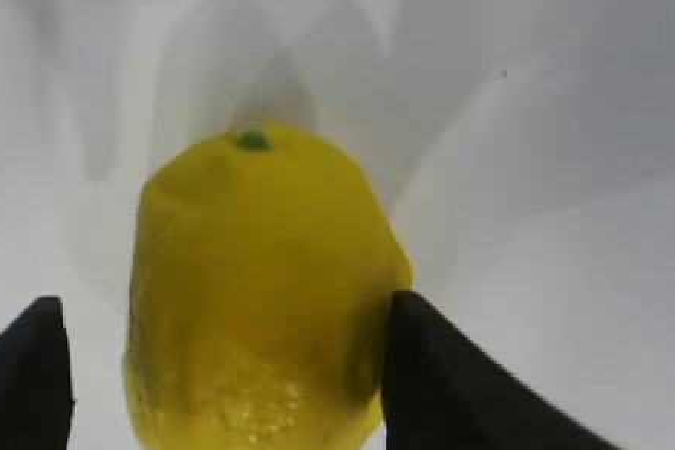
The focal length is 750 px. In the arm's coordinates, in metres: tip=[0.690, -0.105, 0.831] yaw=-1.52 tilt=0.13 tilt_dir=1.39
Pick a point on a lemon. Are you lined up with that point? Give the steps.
Lemon: pixel (256, 326)
Where the gripper would land: (221, 347)
Error right in the picture: about 0.006 m
Error up in the picture: about 0.007 m
Picture right, in the arm's axes = (cos(yaw), sin(yaw)) = (cos(-1.52), sin(-1.52)) = (0.051, -0.999)
Picture up, in the arm's axes = (-sin(yaw), cos(yaw)) = (0.999, 0.051)
Move = error right * picture right + error up * picture up = 0.006 * (0.051, -0.999) + 0.007 * (0.999, 0.051) = (0.007, -0.006) m
Target = tip + move = (0.690, -0.105) + (0.007, -0.006) = (0.697, -0.111) m
Distance to move = sqrt(0.007^2 + (-0.006)^2) = 0.009 m
Lined up (within 0.02 m)? 0.009 < 0.02, so yes
